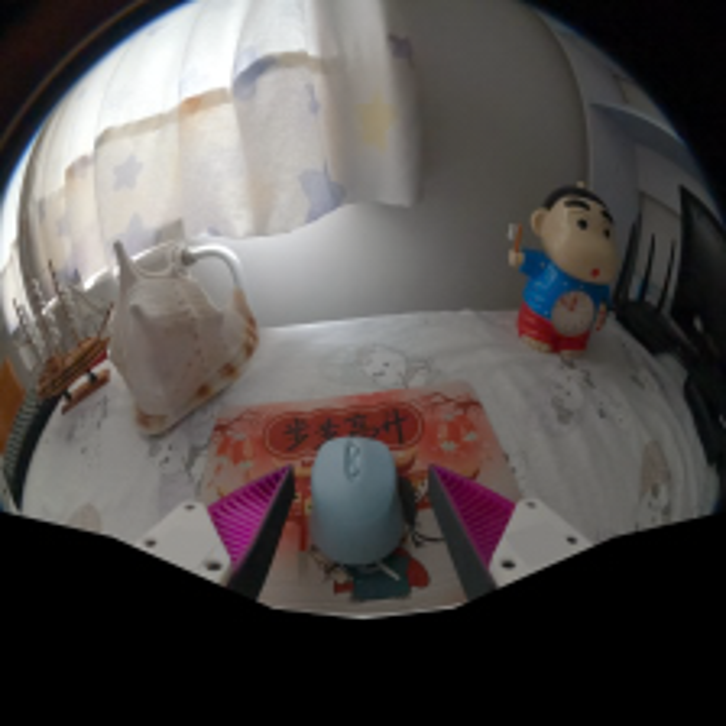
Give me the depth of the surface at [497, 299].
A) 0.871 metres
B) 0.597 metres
B
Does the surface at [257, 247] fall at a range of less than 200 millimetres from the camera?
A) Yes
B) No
B
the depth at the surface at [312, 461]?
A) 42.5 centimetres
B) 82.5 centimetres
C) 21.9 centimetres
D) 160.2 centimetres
C
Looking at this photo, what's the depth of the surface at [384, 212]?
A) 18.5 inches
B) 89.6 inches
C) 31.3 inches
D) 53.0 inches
A
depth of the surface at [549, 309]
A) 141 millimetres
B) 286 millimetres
B
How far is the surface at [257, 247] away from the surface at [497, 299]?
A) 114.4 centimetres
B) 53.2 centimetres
B
